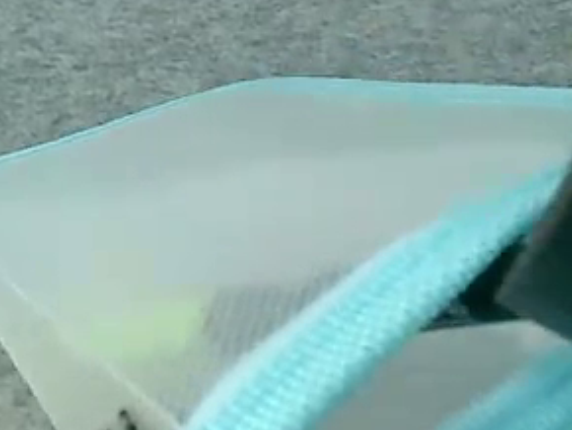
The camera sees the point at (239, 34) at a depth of 35.6cm.
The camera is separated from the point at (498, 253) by 10.8cm.
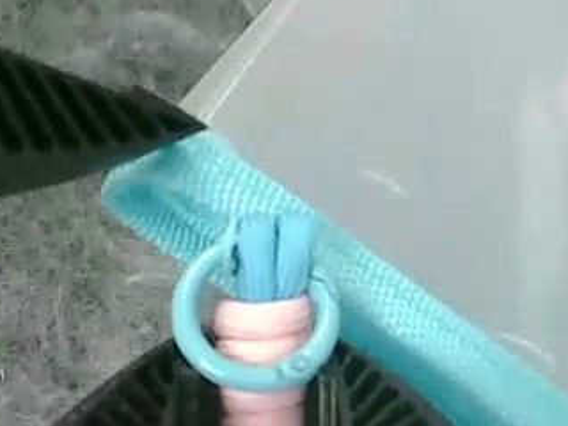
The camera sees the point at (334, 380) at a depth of 11.7cm.
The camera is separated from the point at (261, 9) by 22.3cm.
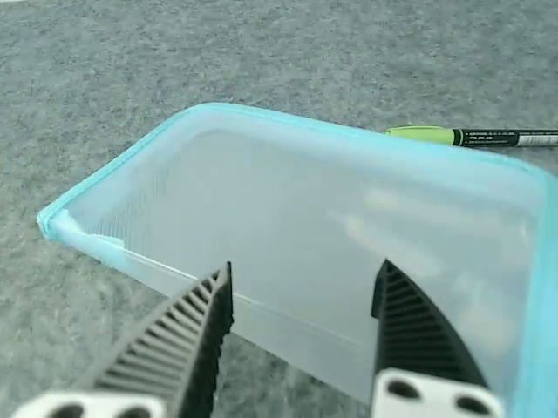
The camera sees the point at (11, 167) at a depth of 23.8cm.
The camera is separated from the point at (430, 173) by 18.5cm.
